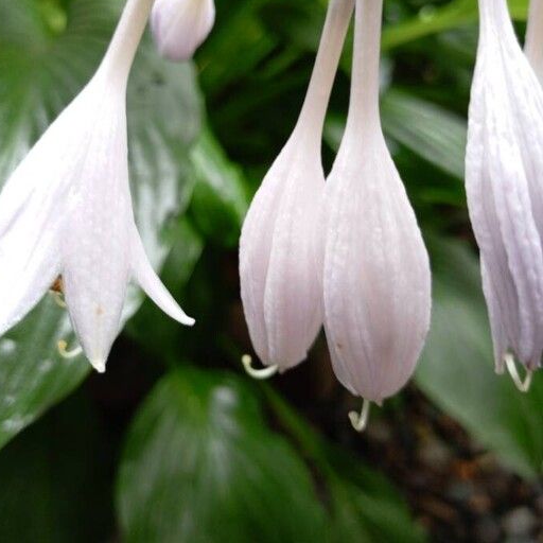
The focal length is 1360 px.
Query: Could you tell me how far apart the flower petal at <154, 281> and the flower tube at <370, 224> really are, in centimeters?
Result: approx. 2.5 centimeters
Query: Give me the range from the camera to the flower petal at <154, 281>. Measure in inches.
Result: approx. 5.7 inches
